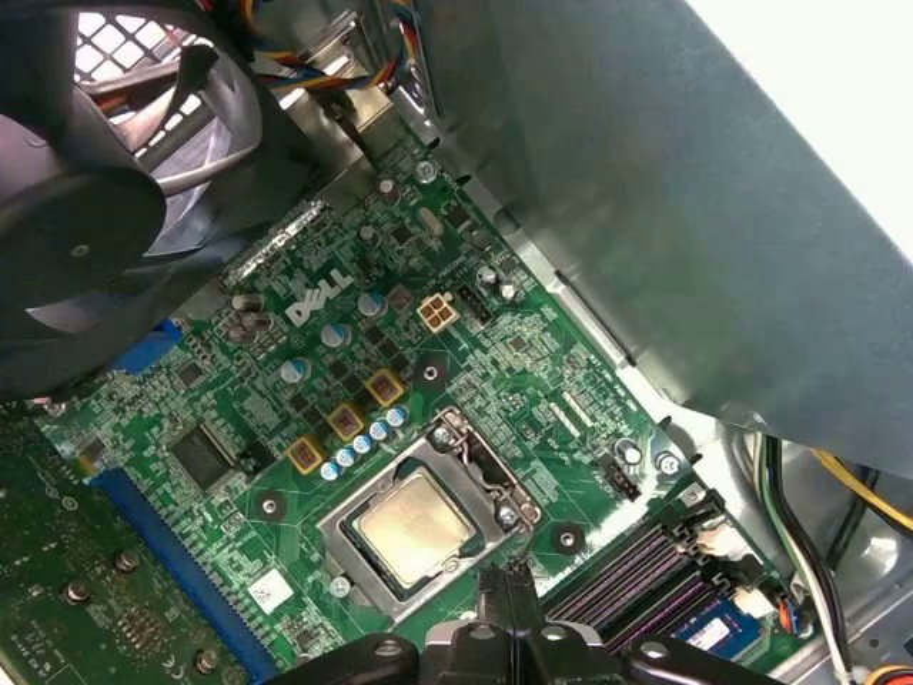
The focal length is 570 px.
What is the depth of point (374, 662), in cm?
9.4
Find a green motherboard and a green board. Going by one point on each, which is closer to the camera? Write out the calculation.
Green motherboard: at (373, 324), depth ≈ 20.1 cm
Green board: at (137, 631), depth ≈ 16.5 cm
Depths: 16.5 < 20.1
Closer: green board
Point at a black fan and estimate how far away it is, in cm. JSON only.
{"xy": [109, 239], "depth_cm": 10.7}
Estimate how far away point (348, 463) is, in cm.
19.4
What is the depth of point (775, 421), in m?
0.122
